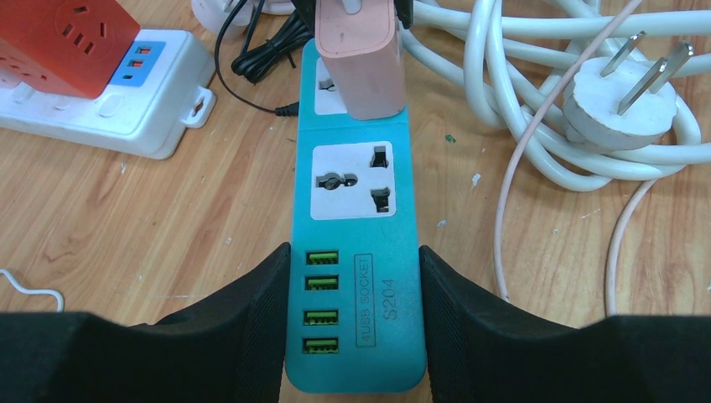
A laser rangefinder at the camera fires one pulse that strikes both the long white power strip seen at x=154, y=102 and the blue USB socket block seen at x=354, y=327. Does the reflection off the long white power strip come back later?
yes

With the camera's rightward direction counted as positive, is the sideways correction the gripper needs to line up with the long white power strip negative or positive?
negative

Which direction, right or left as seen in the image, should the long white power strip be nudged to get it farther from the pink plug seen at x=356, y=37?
left

